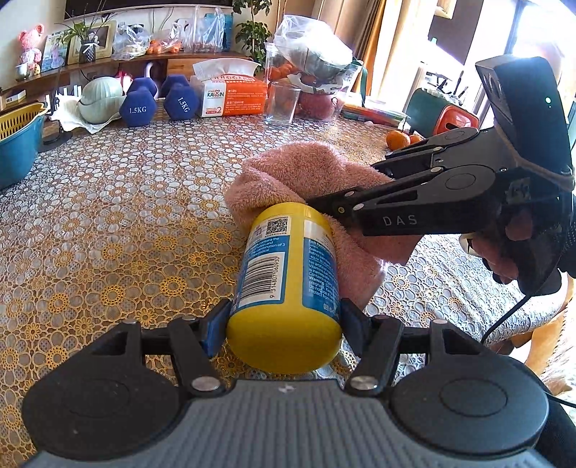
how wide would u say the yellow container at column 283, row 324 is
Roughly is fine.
2 in.

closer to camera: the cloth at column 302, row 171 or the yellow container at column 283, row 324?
The yellow container.

